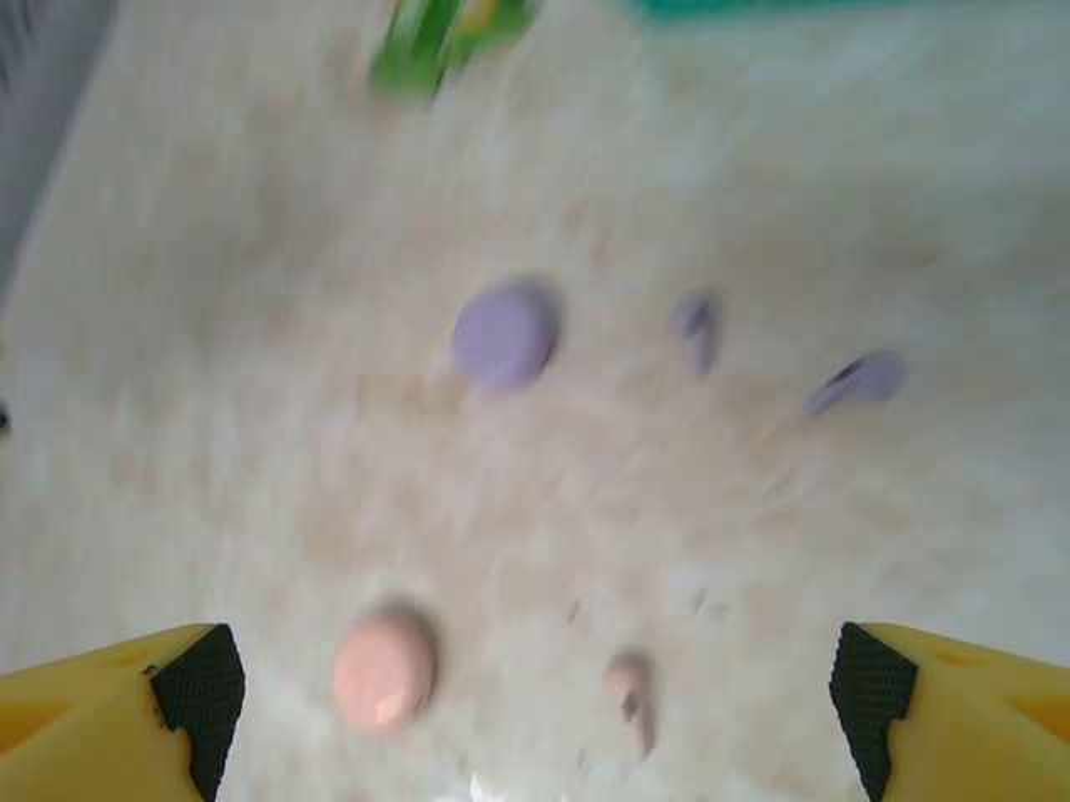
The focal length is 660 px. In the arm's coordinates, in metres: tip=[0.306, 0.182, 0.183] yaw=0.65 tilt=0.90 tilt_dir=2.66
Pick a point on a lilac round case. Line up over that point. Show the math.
Lilac round case: at (504, 333)
Spot straight below the gripper: (761, 643)
Error right in the picture ≈ -0.092 m
Error up in the picture ≈ 0.134 m
Picture right, in the arm's axes = (cos(yaw), sin(yaw)) = (cos(0.65), sin(0.65)) = (0.796, 0.605)
Picture up, in the arm's axes = (-sin(yaw), cos(yaw)) = (-0.605, 0.796)
Move = error right × picture right + error up × picture up = -0.092 × (0.796, 0.605) + 0.134 × (-0.605, 0.796) = (-0.154, 0.051) m
New position = tip + move = (0.306, 0.182) + (-0.154, 0.051) = (0.152, 0.233) m
Length of the move = √((-0.154)² + 0.051²) = 0.162 m
Lined up before moving (within 0.02 m)? 0.162 ≥ 0.02, so no
